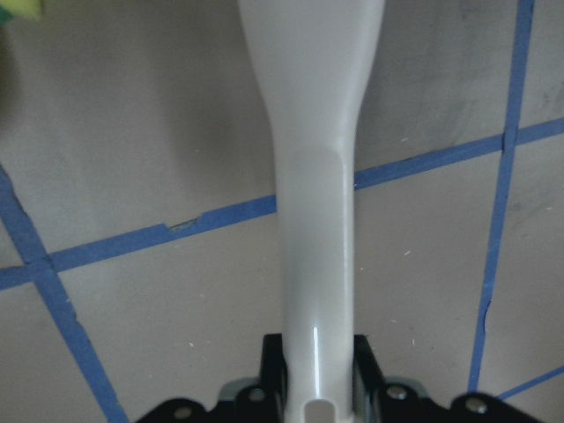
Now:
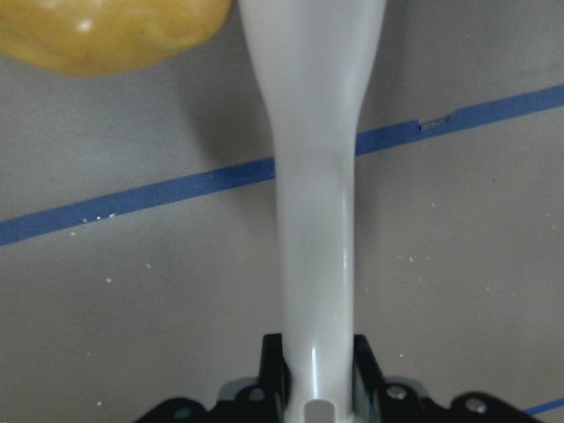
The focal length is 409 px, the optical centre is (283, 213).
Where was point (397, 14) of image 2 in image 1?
[117, 136]
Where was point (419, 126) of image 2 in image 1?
[169, 229]
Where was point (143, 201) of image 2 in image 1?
out of view
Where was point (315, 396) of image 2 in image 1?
moved
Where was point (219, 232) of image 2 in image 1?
out of view
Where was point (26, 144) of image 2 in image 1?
out of view
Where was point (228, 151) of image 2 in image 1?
out of view
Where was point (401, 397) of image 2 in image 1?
on the gripper
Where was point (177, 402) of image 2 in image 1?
on the gripper
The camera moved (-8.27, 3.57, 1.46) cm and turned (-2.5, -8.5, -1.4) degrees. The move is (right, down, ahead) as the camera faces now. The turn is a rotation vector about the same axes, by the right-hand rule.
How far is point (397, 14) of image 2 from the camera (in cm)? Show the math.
Match in image 1: (117, 136)
Lens distortion: small
With the camera's turn undone = (117, 136) rotated by (2.5, 8.5, 1.4) degrees = (185, 118)
Disparity in x = 185 − 397 = -212 px
Pixels from centre = 185 − 283 = -98 px
Depth = (focal length × move right − pixels from centre × move ahead) / disparity = (409 × (-8.27) − (-98) × 1.46) / (-212) = (-3382.43 − (-143.08)) / (-212) = -3239.35 / (-212) = 15.3 cm
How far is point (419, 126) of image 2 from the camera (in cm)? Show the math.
Match in image 1: (169, 229)
Lens distortion: small
With the camera's turn undone = (169, 229) rotated by (2.5, 8.5, 1.4) degrees = (232, 209)
Disparity in x = 232 − 419 = -187 px
Pixels from centre = 232 − 283 = -51 px
Depth = (focal length × move right − pixels from centre × move ahead) / disparity = (409 × (-8.27) − (-51) × 1.46) / (-187) = (-3382.43 − (-74.46)) / (-187) = -3307.97 / (-187) = 17.7 cm
